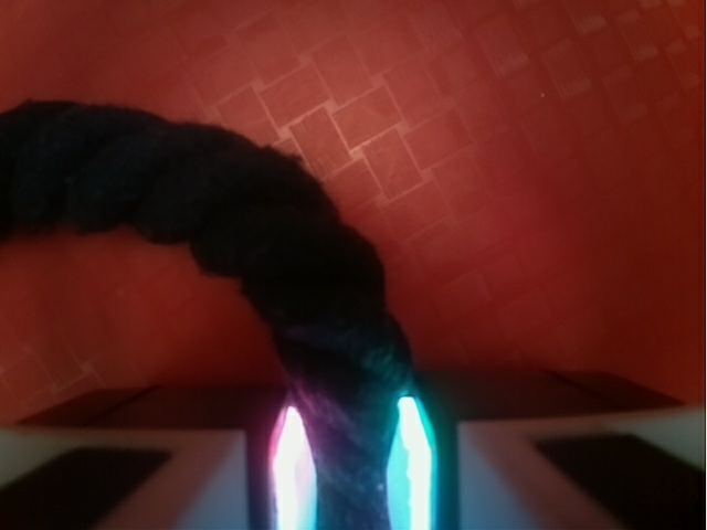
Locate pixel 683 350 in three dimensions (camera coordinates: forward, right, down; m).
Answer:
(0.062, 0.066, 0.015)

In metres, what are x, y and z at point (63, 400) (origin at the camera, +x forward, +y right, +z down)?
(0.060, -0.048, 0.023)

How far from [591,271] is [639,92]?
1.24 inches

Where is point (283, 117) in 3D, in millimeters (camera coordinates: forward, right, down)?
(55, -8, -23)

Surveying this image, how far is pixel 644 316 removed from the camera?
0.061 meters

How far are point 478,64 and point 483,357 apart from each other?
0.156 feet

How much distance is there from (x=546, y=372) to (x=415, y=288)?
0.088 ft

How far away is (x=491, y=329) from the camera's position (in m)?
0.061

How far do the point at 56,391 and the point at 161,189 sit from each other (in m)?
0.043

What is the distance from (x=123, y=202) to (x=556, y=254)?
6.7 cm

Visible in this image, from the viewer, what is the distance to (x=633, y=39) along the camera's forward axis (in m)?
0.054

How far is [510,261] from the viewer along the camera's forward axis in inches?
2.33

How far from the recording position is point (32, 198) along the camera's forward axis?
1.87 inches

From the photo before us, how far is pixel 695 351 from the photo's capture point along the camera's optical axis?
0.205ft

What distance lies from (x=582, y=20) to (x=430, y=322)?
0.183ft

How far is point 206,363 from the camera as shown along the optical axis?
60 millimetres

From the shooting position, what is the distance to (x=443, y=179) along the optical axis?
0.057m

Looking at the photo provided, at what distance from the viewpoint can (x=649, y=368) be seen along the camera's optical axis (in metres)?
0.063
